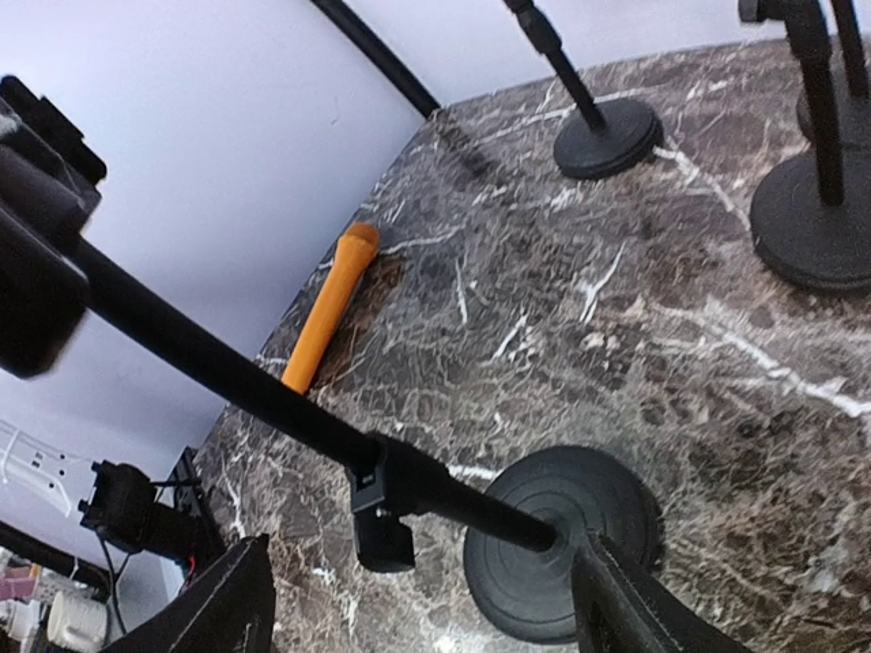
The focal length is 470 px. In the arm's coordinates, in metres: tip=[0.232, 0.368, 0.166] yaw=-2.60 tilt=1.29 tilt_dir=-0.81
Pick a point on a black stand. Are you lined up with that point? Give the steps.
Black stand: at (613, 135)
Spot straight below the gripper: (424, 563)
Offset right in the picture ~ 0.107 m
Offset up in the picture ~ 0.347 m
Picture right, in the arm's axes = (cos(yaw), sin(yaw)) = (cos(-2.60), sin(-2.60)) = (-0.857, -0.516)
Picture up, in the arm's axes = (-sin(yaw), cos(yaw)) = (0.516, -0.857)
Move = offset right * picture right + offset up * picture up = 0.107 * (-0.857, -0.516) + 0.347 * (0.516, -0.857) = (0.087, -0.353) m
Target = tip + move = (0.232, 0.368) + (0.087, -0.353) = (0.319, 0.015) m
Length of the move = sqrt(0.087**2 + (-0.353)**2) = 0.364 m
Lined up (within 0.02 m)? 0.364 >= 0.02, so no
